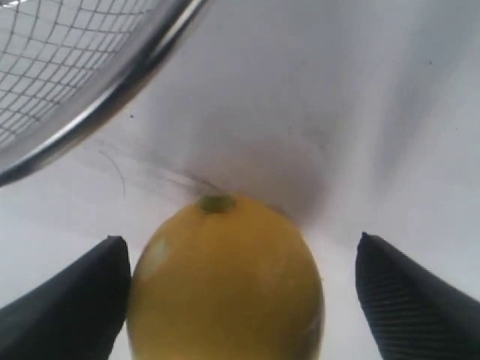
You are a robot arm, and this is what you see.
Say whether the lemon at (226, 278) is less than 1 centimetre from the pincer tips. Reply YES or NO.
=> NO.
